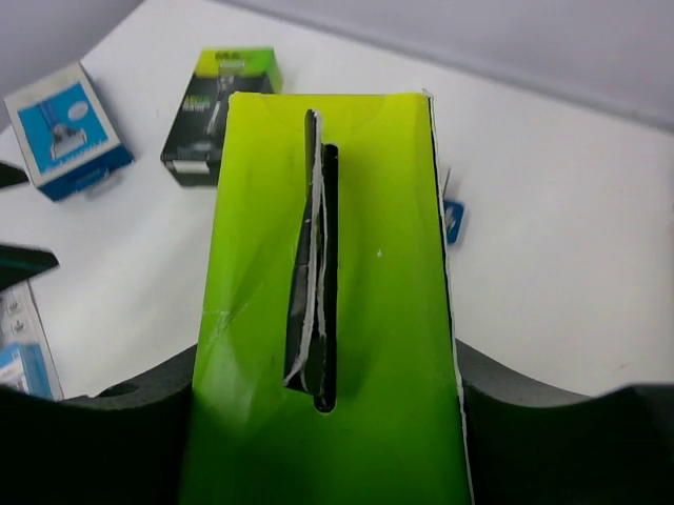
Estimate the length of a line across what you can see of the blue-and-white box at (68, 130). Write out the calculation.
True size: about 11.0 cm
Opposite edges: (23, 153), (104, 112)
Size in the image = sqrt((104 - 23)^2 + (153 - 112)^2) = 91 px
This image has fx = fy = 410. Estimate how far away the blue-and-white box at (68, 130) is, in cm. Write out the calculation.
Depth = focal length * true size / size in the image = 410 * 11.0 / 91 = 49.6 cm
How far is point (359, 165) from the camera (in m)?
0.092
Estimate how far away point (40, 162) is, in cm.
50.0
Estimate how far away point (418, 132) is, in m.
0.096
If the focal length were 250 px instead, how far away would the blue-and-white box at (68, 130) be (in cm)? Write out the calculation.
Depth = focal length * true size / size in the image = 250 * 11.0 / 91 = 30.2 cm
